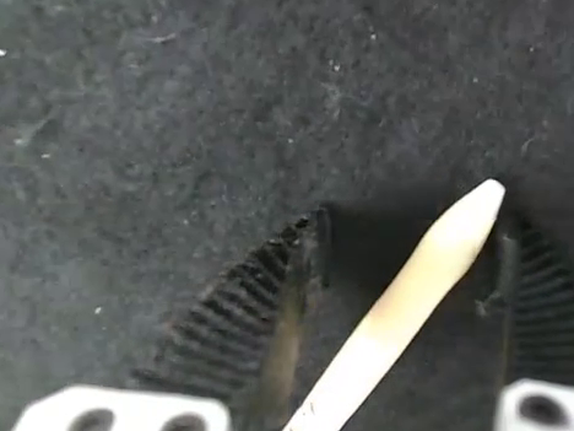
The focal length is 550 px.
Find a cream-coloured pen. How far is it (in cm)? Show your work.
Location: (447, 249)
Edges: (372, 307), (412, 337)
Apparent size = sqrt((412 - 372)^2 + (337 - 307)^2) = 50 px
Actual size: about 1.1 cm
Depth = focal length * actual size / apparent size = 550 * 1.1 / 50 = 12.1 cm
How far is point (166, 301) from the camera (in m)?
0.136
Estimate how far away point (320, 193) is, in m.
0.121
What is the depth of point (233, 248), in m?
0.128
